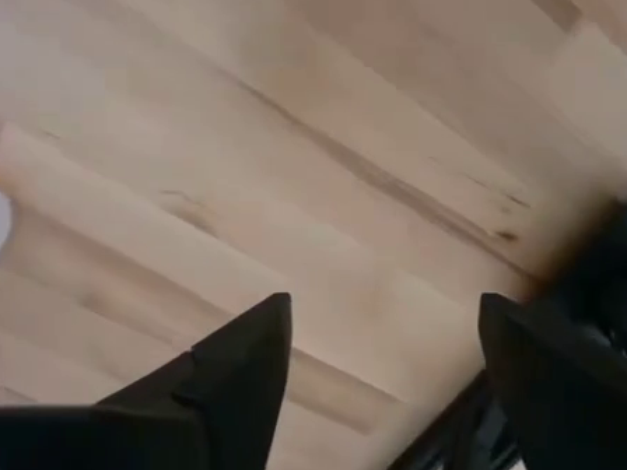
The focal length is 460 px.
Q: Is it more than 0.8 m from the camera to point (119, 371)?
A. Yes
B. No
A: B
Q: Measure the straight-line distance from point (6, 397) to point (119, 371).
A. 0.087 m
B. 0.041 m
A: A
Q: Would you say point (452, 129) or point (589, 378) is farther from the camera?
A. point (589, 378)
B. point (452, 129)
A: B
Q: Does the gap between the lens and point (549, 388) exceed 0.1 m?
A. Yes
B. No
A: B
Q: How far off is point (526, 155) from whoever took this picture?
A. 0.276 m
B. 0.181 m
C. 0.118 m
A: A
